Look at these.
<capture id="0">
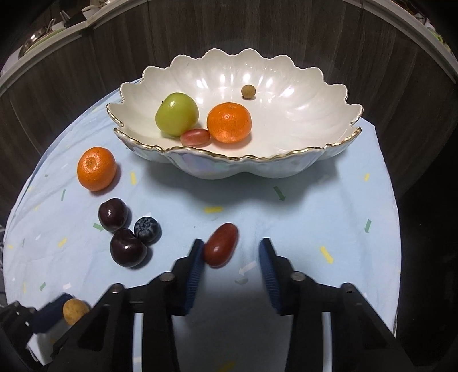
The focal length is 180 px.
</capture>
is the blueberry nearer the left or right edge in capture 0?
left
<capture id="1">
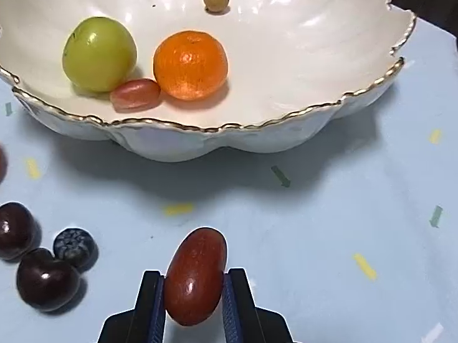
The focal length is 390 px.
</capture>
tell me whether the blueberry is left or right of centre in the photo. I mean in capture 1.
left
